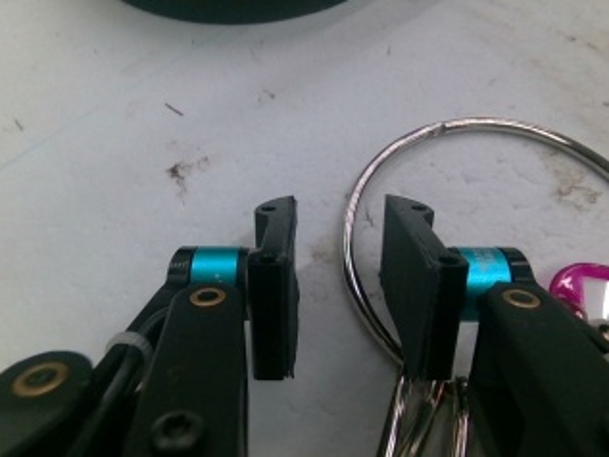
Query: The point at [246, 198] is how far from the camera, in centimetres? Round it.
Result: 12
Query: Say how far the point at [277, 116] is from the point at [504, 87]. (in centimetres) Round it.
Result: 8
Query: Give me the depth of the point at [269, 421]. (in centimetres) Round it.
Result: 9
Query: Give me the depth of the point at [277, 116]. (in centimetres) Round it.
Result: 14
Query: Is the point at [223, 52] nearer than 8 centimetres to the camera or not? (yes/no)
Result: no
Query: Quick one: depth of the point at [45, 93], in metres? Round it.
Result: 0.14
